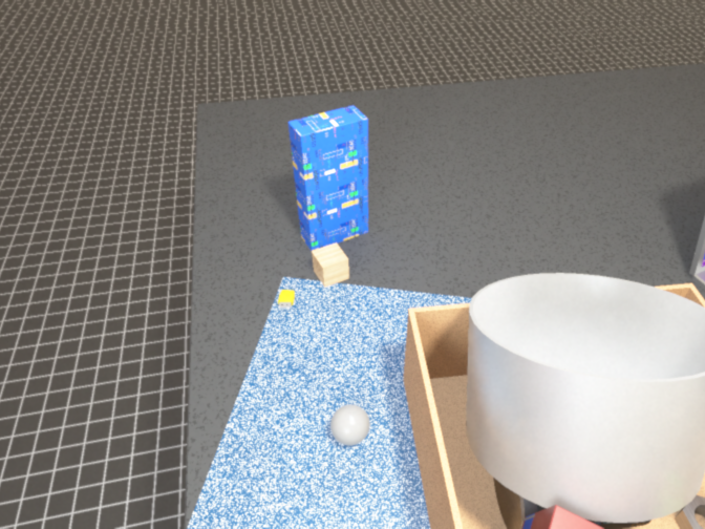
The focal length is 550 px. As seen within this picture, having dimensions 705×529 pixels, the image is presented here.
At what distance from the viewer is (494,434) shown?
1.348 ft

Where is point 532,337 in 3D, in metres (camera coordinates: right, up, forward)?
(0.179, -0.073, 0.537)

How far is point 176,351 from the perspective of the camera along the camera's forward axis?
1.64 metres

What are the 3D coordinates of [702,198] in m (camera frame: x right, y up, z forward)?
(0.562, 0.106, 0.844)

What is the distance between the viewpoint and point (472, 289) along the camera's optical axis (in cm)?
71.4

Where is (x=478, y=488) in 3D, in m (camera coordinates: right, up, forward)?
(0.121, -0.215, 0.521)

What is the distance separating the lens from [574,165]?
0.92 metres

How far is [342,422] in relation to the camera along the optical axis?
0.54 metres

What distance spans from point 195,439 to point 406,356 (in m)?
0.23

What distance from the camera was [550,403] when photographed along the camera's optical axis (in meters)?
0.36

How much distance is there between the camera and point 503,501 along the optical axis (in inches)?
19.20

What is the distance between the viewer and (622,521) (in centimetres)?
37.3

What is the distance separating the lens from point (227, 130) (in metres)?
1.01
